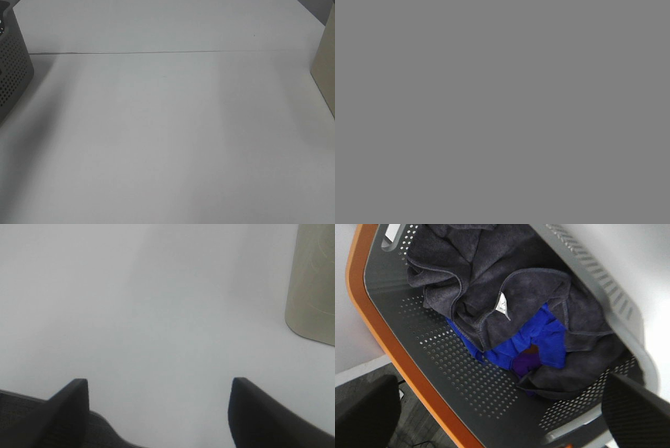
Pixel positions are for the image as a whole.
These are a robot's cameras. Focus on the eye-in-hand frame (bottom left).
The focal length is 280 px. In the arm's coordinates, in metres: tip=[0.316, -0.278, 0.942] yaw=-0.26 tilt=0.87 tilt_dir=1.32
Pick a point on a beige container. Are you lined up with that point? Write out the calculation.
Beige container: pixel (313, 269)
Going straight down, the gripper lands at: (155, 447)
Gap right in the image ≈ 0.166 m
Gap up in the image ≈ 0.162 m
Image right, in the arm's axes = (cos(yaw), sin(yaw)) = (cos(-0.26), sin(-0.26)) = (0.966, -0.257)
Image up, in the arm's axes = (-sin(yaw), cos(yaw)) = (0.257, 0.966)
Move = gap right × image right + gap up × image up = 0.166 × (0.966, -0.257) + 0.162 × (0.257, 0.966) = (0.202, 0.114) m
New position = tip + move = (0.316, -0.278) + (0.202, 0.114) = (0.518, -0.164) m
Length of the move = √(0.202² + 0.114²) = 0.232 m
Lined up (within 0.02 m)? 0.232 ≥ 0.02, so no
